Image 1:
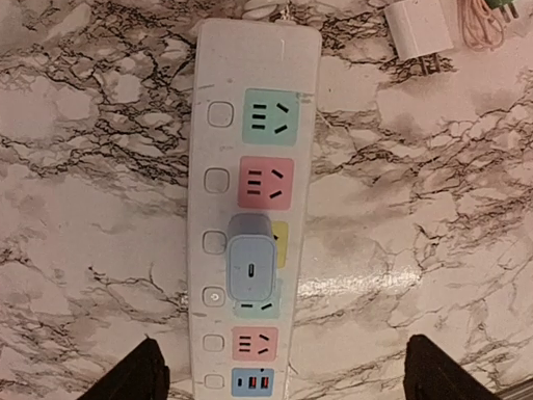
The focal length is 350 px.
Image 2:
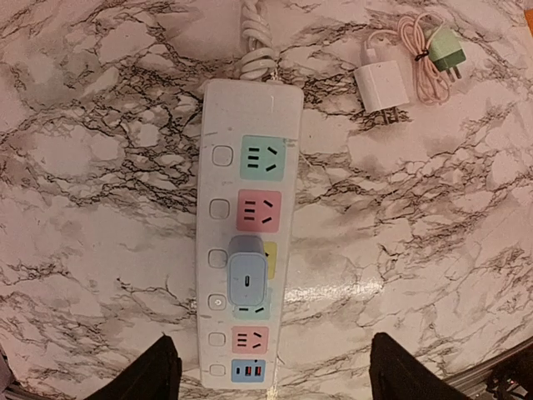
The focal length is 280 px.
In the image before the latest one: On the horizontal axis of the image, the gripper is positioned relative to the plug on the left.
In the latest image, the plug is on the right.
